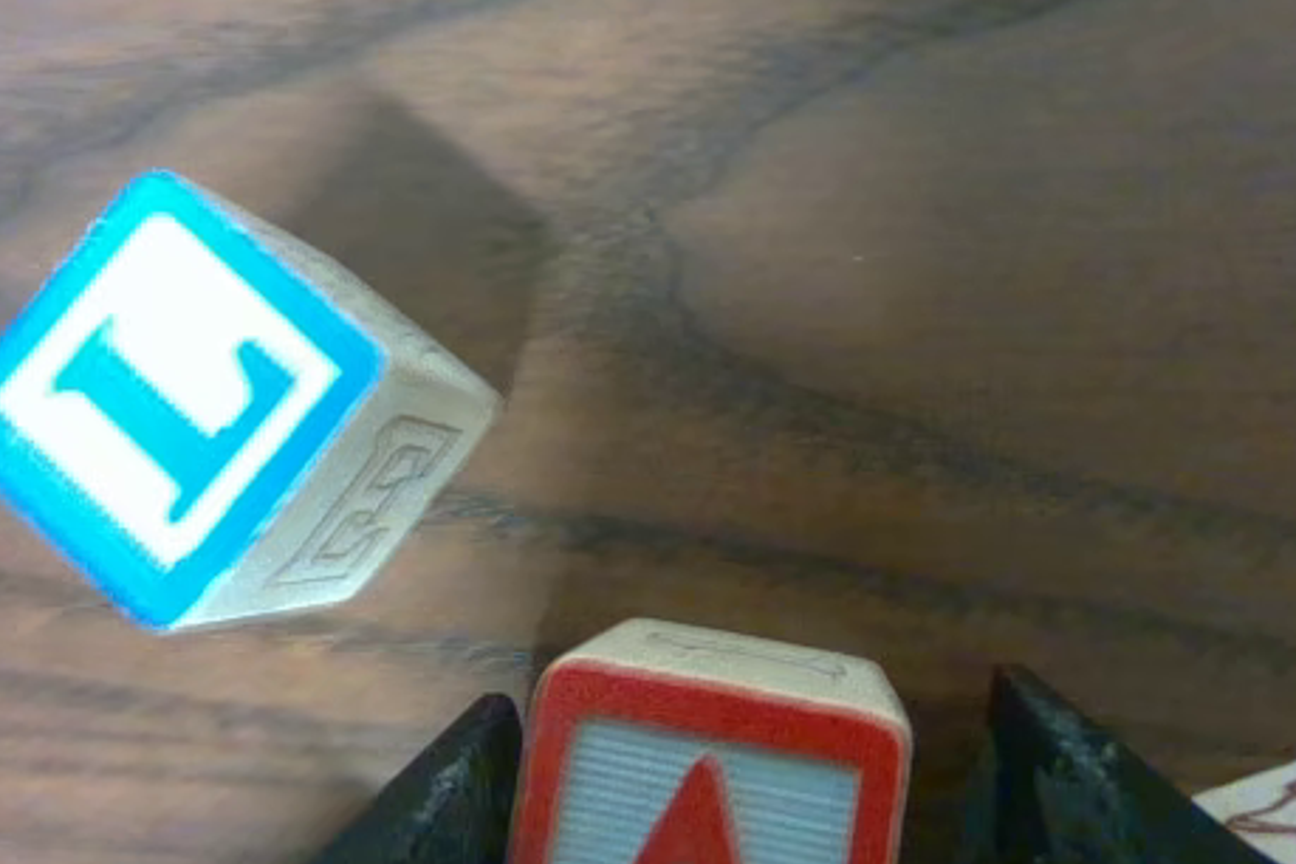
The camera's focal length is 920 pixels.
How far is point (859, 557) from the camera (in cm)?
10.1
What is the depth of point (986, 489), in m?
0.101
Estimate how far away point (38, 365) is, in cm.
7.9
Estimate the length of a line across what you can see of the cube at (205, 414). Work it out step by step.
Actual size ~ 4.1 cm
Endpoints: (46, 283), (383, 561)
Size in pixels = sqrt((383 - 46)**2 + (561 - 283)**2) = 437 px
